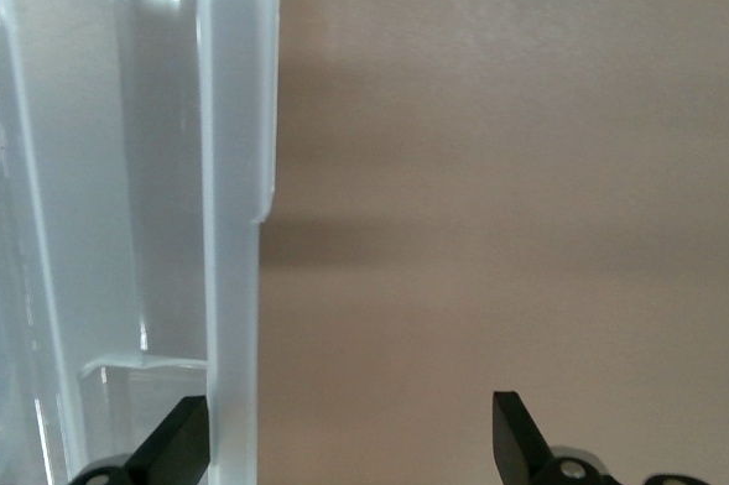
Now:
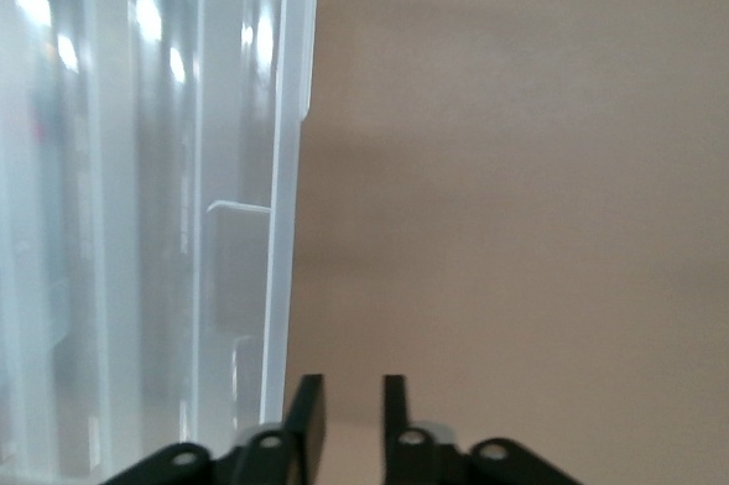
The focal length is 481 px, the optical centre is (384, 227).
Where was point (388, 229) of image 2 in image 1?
[479, 280]
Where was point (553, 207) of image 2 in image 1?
[701, 242]
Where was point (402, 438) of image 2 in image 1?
on the gripper
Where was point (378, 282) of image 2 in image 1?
[461, 347]
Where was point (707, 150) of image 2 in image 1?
out of view
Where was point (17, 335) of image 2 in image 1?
out of view
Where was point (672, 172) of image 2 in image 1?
out of view
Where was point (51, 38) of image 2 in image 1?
out of view
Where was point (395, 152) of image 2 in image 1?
[495, 177]
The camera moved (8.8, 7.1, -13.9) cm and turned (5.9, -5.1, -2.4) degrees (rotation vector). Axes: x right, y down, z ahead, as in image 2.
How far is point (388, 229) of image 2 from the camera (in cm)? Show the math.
Same point in image 1: (479, 280)
Lens distortion: small
Corrected for the turn = (479, 280) rotated by (-5.9, 5.1, 2.4) degrees = (523, 338)
Shift in x = 523 - 388 = 135 px
Pixels from centre = 523 - 384 = 139 px
Depth = (focal length · move right - pixels from centre · move ahead) / shift = (481 · 8.8 - 139 · (-13.9)) / 135 = (4232.8 - (-1932.1)) / 135 = 6164.9 / 135 = 45.7 cm
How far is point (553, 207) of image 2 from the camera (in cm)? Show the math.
Same point in image 1: (701, 242)
Lens distortion: small
Corrected for the turn = (701, 242) rotated by (-5.9, 5.1, 2.4) degrees = (768, 310)
Shift in x = 768 - 553 = 215 px
Pixels from centre = 768 - 384 = 384 px
Depth = (focal length · move right - pixels from centre · move ahead) / shift = (481 · 8.8 - 384 · (-13.9)) / 215 = (4232.8 - (-5337.6)) / 215 = 9570.4 / 215 = 44.5 cm
